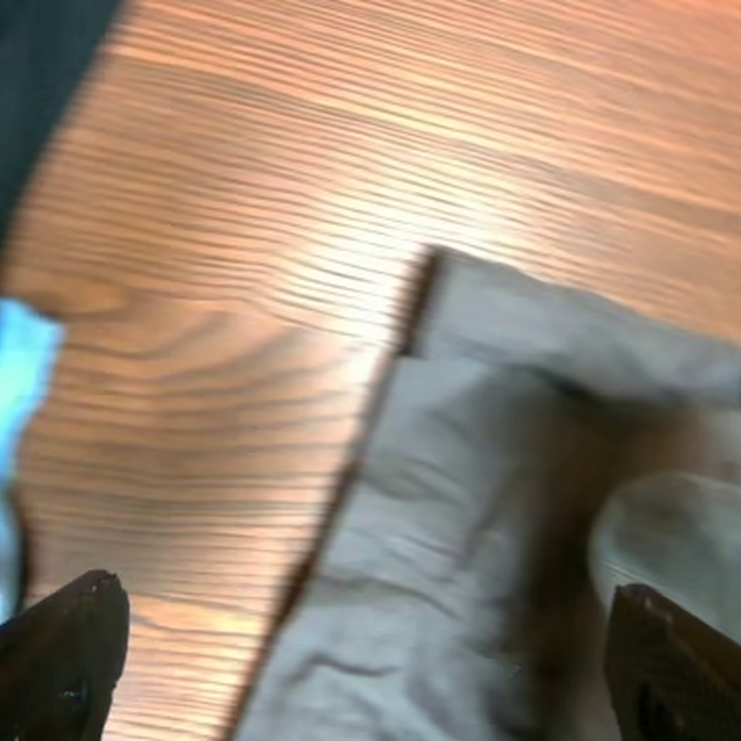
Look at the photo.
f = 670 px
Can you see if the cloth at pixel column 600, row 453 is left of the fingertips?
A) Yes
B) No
B)
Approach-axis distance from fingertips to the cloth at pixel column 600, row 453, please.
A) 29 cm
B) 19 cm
B)
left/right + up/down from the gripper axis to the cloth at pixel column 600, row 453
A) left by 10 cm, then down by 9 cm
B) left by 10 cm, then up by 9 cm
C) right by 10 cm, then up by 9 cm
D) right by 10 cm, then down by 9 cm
D)
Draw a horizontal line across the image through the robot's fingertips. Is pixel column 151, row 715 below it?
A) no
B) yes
B)
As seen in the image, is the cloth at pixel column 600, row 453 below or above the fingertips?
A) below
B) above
B)
